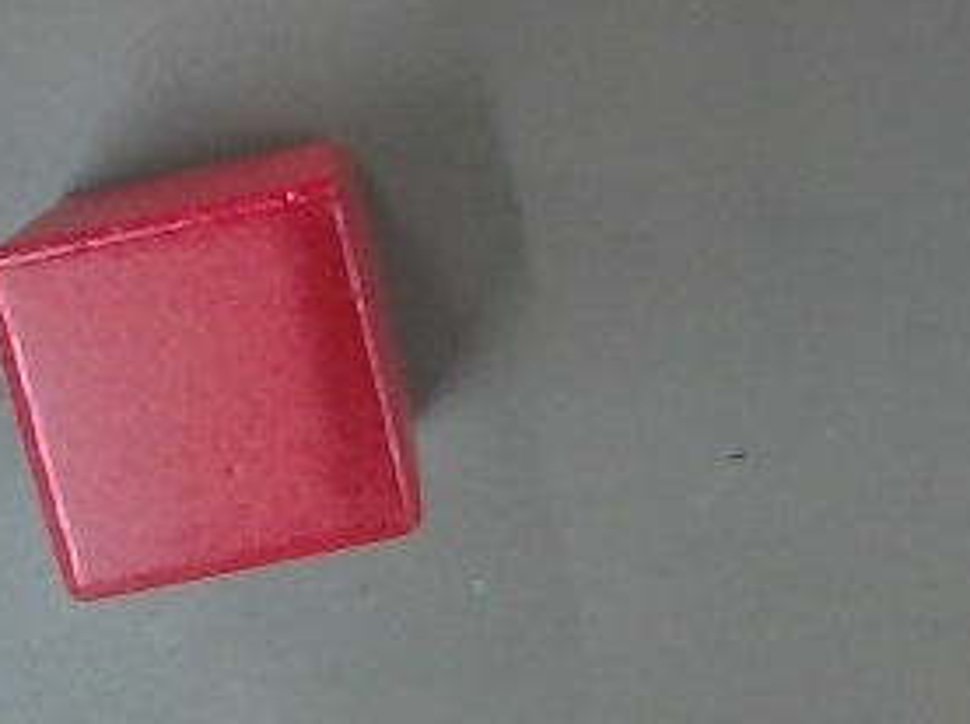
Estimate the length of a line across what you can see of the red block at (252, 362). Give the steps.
Actual span: about 4.9 cm
Opposite edges: (16, 414), (389, 332)
Apparent span = sqrt((389 - 16)^2 + (414 - 332)^2) = 382 px
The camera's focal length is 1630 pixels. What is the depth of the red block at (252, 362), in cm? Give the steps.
Distance from the camera = focal length * actual span / apparent span = 1630 * 4.9 / 382 = 20.9 cm
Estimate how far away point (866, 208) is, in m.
0.254
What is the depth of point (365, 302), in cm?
20.7
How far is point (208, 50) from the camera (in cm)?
25.0
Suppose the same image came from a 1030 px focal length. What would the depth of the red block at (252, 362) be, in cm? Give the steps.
Distance from the camera = focal length * actual span / apparent span = 1030 * 4.9 / 382 = 13.2 cm
